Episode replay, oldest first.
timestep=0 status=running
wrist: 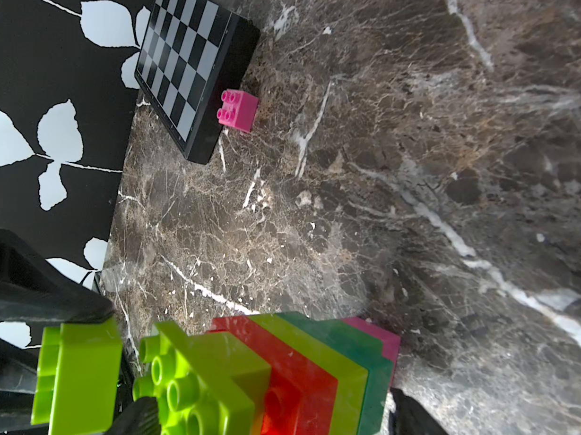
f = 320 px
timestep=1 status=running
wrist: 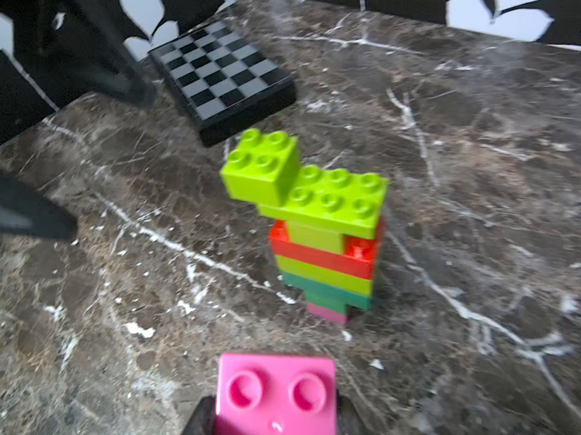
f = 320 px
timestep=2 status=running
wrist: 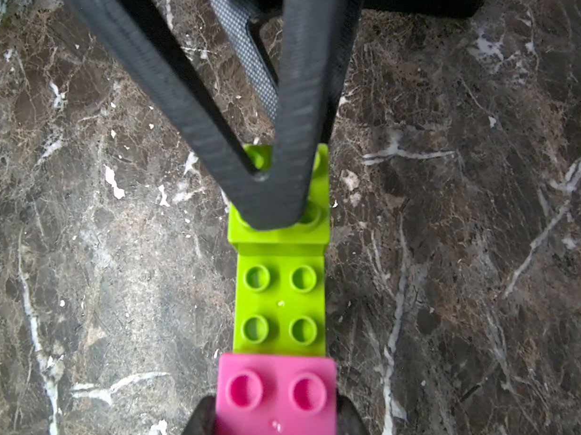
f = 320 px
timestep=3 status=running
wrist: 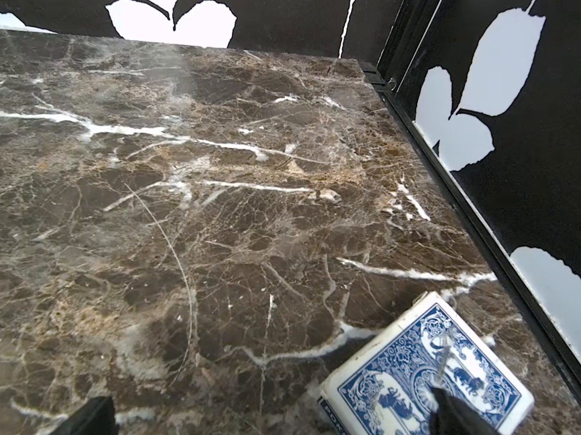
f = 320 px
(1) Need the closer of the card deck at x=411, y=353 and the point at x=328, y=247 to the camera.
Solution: card deck at x=411, y=353
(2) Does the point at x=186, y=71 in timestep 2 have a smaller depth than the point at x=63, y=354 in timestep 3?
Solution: yes
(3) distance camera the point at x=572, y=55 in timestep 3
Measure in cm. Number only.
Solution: 28.0
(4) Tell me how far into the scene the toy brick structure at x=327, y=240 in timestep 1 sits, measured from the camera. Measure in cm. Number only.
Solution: 17.6
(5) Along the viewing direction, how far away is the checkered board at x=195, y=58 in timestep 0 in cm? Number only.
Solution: 35.4
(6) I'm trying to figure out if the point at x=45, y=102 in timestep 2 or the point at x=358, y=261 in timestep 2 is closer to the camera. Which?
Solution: point at x=358, y=261 in timestep 2
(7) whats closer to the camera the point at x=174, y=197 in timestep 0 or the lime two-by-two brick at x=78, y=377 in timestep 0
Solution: lime two-by-two brick at x=78, y=377 in timestep 0
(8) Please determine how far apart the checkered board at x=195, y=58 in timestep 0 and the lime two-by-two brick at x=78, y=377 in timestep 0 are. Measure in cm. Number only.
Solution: 33.3
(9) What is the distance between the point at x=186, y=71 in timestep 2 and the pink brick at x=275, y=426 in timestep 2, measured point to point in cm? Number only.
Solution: 8.4
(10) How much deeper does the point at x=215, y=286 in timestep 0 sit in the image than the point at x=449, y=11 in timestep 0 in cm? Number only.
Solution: 13.8
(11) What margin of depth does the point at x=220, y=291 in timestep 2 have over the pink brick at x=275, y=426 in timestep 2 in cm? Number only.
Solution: 15.6
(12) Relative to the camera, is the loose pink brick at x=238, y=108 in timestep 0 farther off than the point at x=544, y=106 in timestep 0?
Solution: yes
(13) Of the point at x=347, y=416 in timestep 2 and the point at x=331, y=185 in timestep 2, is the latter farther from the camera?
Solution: yes
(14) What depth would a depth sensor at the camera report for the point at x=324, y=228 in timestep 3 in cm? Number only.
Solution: 23.2
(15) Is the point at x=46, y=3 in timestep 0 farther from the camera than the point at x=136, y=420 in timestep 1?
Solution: yes
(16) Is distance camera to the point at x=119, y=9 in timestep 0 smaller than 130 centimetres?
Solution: yes
